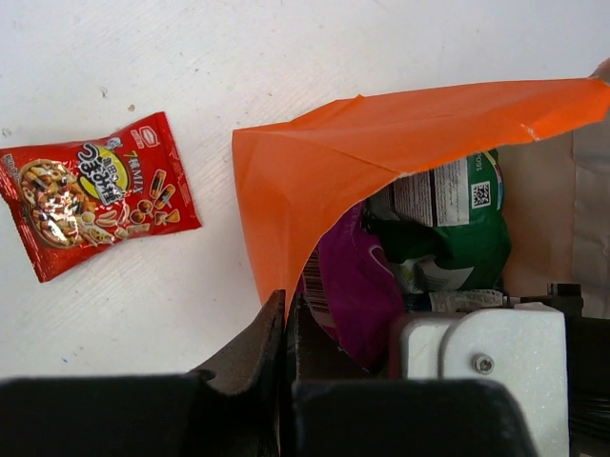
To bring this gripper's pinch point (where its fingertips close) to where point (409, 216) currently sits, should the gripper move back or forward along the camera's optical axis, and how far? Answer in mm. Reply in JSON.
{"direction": "forward", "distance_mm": 97}

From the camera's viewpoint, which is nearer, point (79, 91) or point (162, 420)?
point (162, 420)

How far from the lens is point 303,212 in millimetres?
139

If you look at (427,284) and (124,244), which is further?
(124,244)

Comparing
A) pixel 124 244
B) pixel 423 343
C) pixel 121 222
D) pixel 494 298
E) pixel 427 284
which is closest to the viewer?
pixel 423 343

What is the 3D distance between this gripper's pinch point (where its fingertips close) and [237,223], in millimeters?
242

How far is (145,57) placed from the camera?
1.146 ft

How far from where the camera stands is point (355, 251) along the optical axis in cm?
24.2

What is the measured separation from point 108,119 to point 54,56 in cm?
6.9

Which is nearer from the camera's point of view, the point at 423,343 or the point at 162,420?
the point at 162,420

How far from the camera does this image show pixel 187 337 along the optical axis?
0.375 m

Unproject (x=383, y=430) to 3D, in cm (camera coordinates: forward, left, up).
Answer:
(3.1, -0.6, -1.7)

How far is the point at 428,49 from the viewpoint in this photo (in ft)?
1.349

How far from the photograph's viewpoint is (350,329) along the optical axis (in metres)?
0.210

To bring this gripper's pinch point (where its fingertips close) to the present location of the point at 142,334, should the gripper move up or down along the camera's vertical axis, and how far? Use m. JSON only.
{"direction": "down", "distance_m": 0.078}

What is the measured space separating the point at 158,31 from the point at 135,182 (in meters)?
0.149

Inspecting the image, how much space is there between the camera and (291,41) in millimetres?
378

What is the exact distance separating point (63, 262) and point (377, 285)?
10.46 inches

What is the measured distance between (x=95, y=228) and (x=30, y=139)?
0.109 m

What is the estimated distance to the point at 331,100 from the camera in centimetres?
39.1

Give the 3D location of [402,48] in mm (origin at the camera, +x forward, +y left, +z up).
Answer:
(405, -100, 201)

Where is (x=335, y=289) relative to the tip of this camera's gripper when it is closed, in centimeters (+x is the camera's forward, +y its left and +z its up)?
(6.8, -2.3, -0.9)

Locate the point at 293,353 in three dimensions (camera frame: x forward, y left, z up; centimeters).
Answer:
(8.5, 0.4, -2.8)

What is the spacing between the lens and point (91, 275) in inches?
13.85

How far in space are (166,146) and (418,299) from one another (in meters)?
0.263

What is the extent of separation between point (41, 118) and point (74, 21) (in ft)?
0.307

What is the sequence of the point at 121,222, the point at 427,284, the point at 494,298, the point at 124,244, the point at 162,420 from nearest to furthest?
the point at 162,420, the point at 494,298, the point at 427,284, the point at 121,222, the point at 124,244
